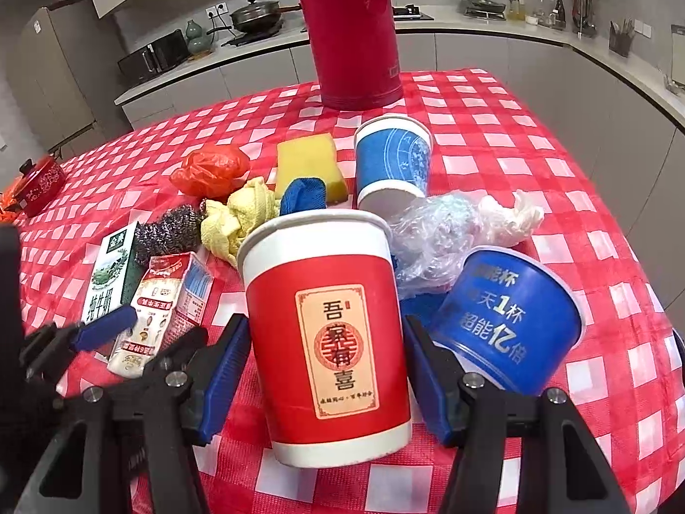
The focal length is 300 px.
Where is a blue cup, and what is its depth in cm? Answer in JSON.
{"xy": [392, 143], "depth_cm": 22.1}
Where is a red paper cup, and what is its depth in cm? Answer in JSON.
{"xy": [315, 272], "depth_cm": 9.8}
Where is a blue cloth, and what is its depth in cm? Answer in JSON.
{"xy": [304, 194], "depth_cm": 22.5}
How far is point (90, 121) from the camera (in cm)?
151.4
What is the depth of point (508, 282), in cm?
11.0
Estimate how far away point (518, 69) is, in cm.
123.0
